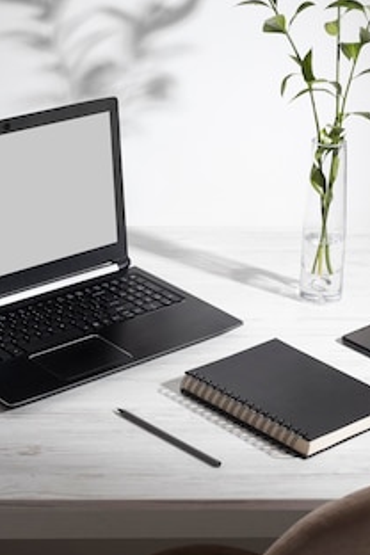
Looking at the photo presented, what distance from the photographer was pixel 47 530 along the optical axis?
218cm

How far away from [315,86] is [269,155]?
0.13m

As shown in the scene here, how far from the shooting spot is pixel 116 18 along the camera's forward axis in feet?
6.74

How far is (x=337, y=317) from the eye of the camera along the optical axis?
6.13 feet

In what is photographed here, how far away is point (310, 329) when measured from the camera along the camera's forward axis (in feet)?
6.01

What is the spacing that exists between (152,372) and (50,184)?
0.34 metres

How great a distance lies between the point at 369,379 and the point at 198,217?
0.58 m

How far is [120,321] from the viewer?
1822mm

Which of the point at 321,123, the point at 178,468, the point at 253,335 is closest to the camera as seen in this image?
the point at 178,468

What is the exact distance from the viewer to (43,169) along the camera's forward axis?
1889 mm

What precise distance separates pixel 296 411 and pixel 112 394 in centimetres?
23

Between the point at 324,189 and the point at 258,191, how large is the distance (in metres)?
0.29

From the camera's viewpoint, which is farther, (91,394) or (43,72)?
(43,72)

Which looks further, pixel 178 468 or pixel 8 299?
pixel 8 299

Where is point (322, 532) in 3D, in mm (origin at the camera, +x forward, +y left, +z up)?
(1183, -118, -218)

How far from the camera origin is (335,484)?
149 cm

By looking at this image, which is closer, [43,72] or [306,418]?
[306,418]

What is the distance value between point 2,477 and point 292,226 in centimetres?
85

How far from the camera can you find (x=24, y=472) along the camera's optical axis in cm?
149

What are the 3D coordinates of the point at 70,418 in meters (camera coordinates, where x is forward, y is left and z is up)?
(1.60, 0.13, -0.16)

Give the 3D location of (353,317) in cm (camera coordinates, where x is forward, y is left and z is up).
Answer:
(187, -23, -5)

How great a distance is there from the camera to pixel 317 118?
6.78 ft

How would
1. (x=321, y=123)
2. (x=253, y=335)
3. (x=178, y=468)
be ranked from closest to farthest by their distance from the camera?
(x=178, y=468) < (x=253, y=335) < (x=321, y=123)
